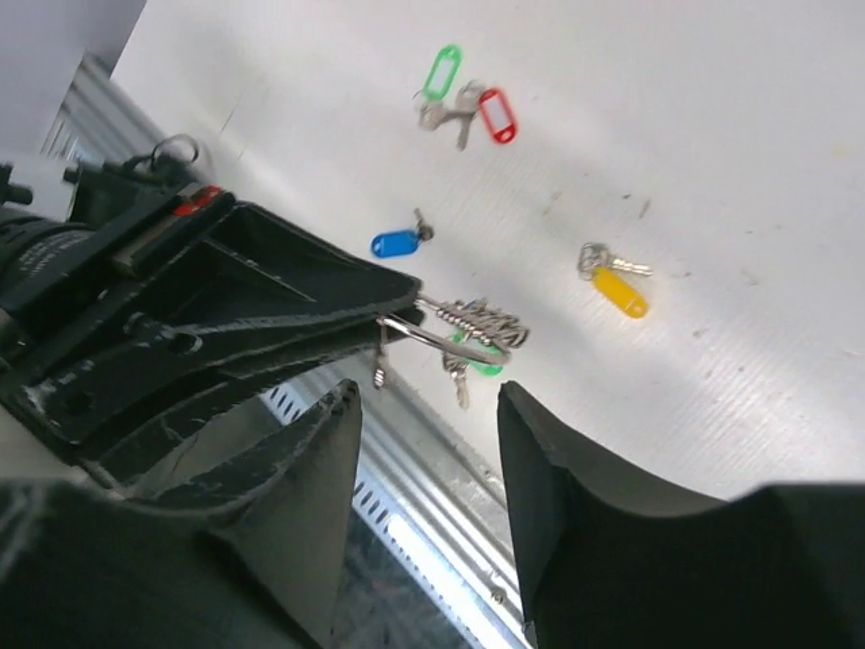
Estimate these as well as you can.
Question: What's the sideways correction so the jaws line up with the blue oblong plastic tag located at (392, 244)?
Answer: 37 mm to the left.

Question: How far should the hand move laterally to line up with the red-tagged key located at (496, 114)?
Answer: 52 mm to the right.

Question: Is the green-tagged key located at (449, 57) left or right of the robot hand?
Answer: Right.

